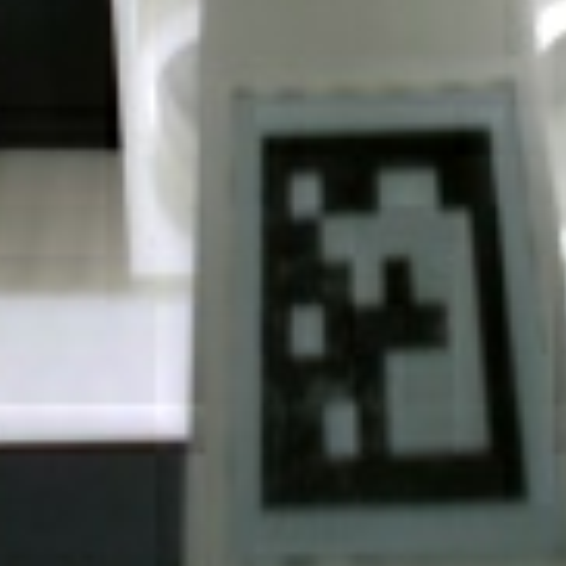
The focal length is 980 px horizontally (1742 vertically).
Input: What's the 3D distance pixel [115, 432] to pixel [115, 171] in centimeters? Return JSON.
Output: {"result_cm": 3.1}
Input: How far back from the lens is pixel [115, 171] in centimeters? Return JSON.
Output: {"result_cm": 20.7}
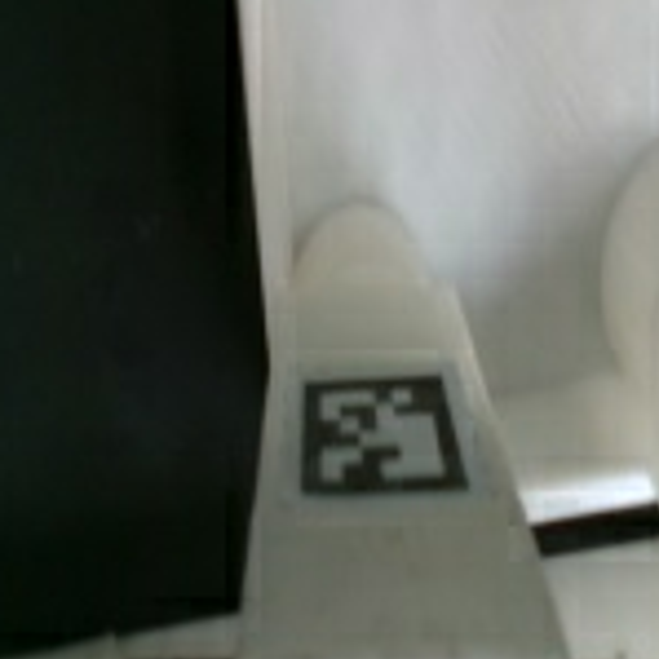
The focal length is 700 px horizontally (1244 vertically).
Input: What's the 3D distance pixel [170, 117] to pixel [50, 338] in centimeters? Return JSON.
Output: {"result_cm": 4.0}
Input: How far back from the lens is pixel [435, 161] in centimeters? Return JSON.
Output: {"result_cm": 14.7}
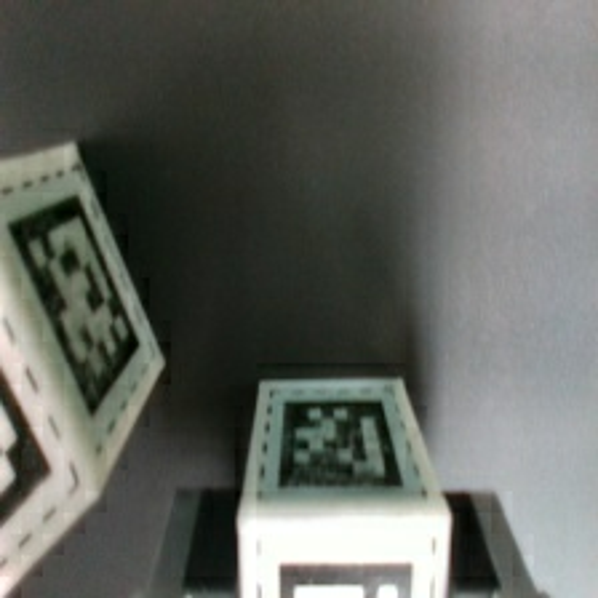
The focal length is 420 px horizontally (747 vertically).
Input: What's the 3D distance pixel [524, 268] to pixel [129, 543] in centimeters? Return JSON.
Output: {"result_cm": 8.8}
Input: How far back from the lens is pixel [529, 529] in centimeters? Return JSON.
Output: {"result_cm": 9.2}
